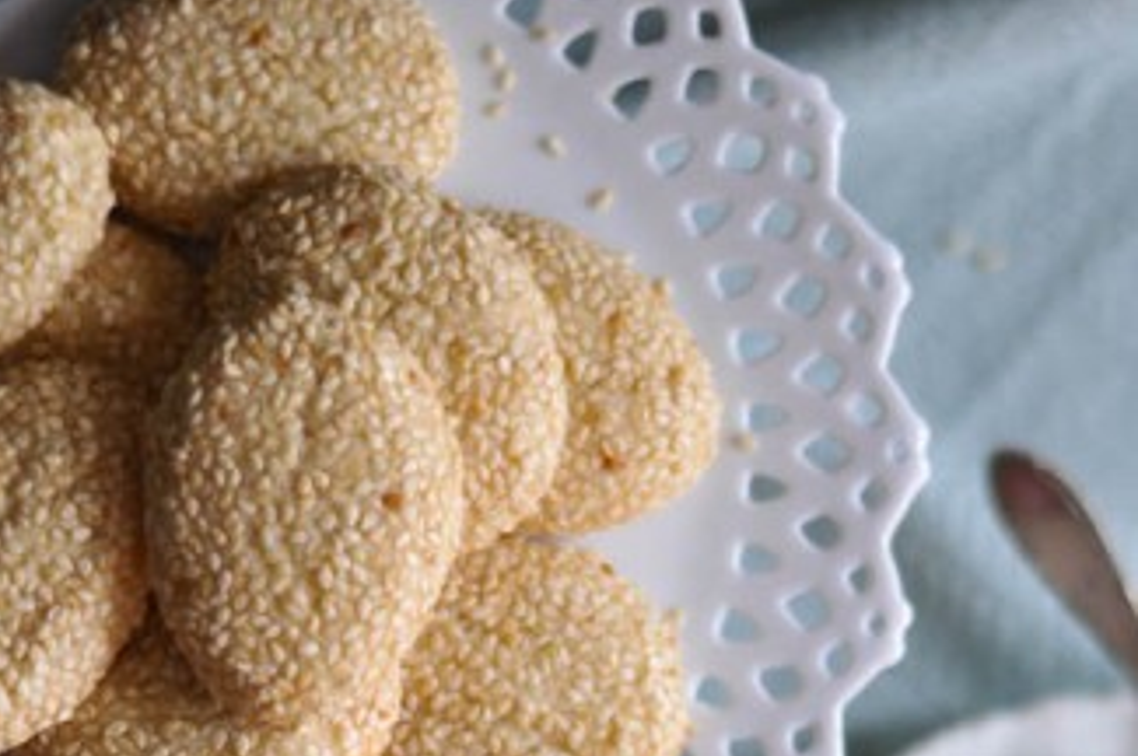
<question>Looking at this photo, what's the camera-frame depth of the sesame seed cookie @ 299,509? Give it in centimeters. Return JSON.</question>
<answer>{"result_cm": 57.5}</answer>
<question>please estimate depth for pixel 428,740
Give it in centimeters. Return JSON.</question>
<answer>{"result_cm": 60.5}</answer>
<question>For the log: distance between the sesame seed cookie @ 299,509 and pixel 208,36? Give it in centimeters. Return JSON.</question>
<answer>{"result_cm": 7.3}</answer>
